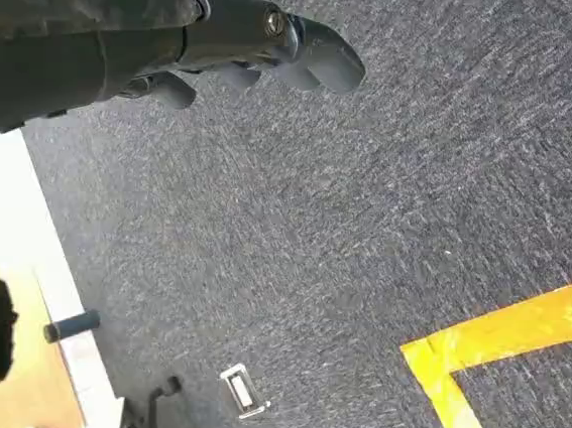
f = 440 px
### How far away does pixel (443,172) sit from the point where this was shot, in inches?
Roughly 22.5 in from the viewpoint.

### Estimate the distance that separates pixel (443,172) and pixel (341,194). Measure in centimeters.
It comes to 15.6 cm.

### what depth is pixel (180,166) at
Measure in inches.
About 36.7 in from the camera.

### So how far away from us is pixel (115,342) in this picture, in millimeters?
1241 mm, roughly.

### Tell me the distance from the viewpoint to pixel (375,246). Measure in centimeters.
Depth: 64.7 cm.

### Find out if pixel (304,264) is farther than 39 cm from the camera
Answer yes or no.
Yes.

